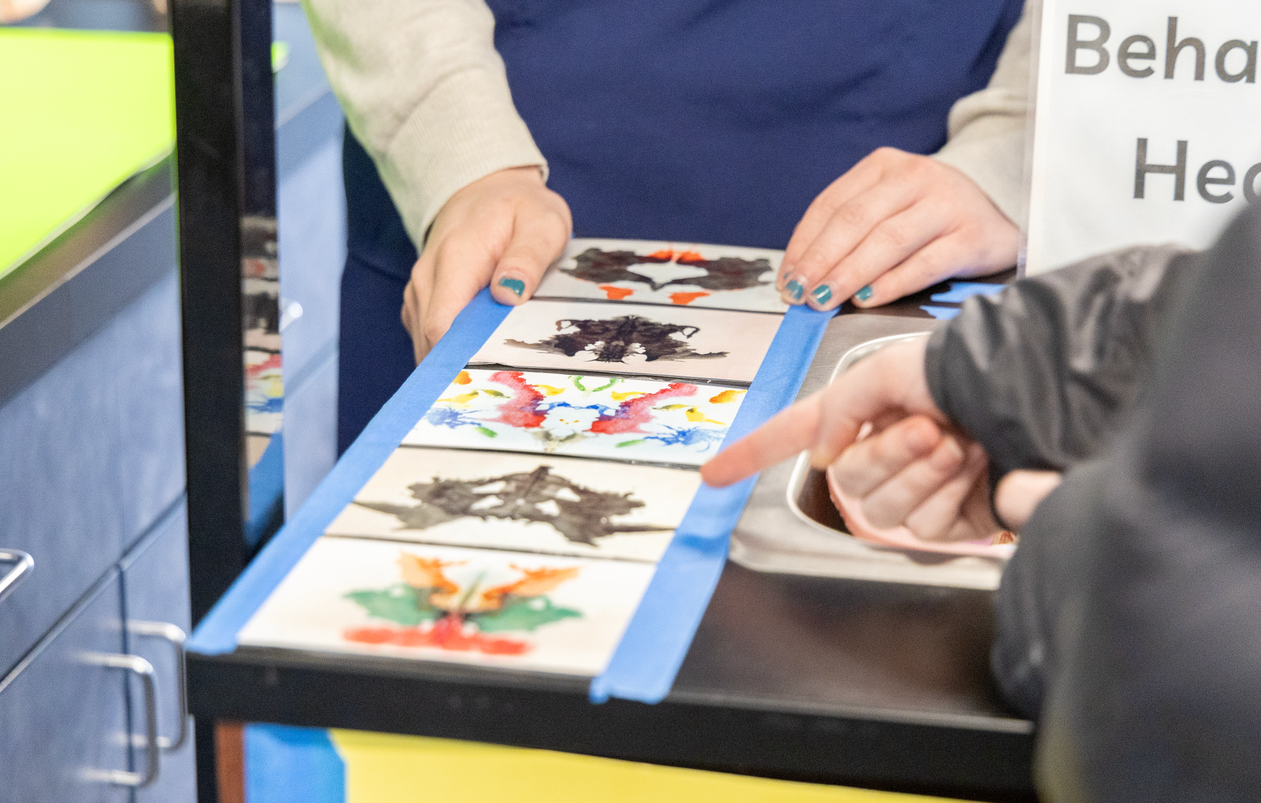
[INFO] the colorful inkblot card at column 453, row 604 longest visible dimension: 15.4 centimeters.
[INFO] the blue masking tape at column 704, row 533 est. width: 2.2 centimeters.
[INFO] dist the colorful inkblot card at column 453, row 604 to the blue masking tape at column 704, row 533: 12.6 centimeters.
